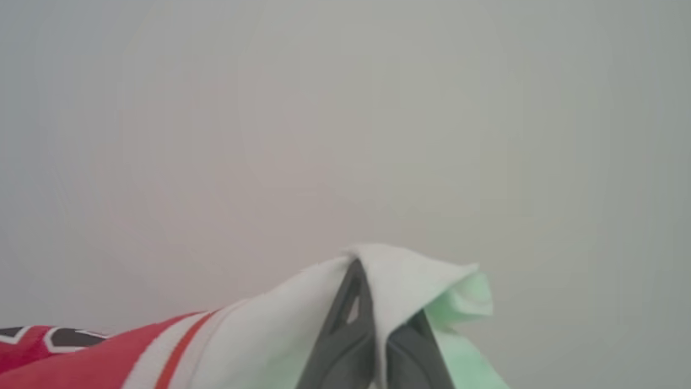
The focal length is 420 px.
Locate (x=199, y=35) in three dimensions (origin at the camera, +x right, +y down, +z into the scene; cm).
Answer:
(-9.1, -10.0, 26.8)

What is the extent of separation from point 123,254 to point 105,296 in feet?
0.108

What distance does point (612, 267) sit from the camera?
237 mm

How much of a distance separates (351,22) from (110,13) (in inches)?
6.05

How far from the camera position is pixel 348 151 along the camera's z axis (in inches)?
10.11

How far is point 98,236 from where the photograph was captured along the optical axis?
0.933ft

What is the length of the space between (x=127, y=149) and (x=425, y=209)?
0.633 ft

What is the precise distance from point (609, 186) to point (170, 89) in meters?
0.276

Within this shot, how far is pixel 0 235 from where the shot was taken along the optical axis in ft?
0.972

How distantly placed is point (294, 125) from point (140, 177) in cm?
10.6

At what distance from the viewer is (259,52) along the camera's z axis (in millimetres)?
266

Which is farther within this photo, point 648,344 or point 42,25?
point 42,25

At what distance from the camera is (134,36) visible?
272 mm

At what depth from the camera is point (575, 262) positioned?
239 mm

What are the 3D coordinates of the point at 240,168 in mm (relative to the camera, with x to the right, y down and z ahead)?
(-65, -16, 266)

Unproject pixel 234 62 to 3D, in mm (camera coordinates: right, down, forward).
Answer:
(-69, -82, 267)

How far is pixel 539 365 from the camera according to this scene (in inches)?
9.66

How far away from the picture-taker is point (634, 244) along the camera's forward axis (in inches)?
9.39

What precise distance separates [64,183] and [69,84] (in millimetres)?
65

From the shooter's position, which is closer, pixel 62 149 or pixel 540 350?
pixel 540 350
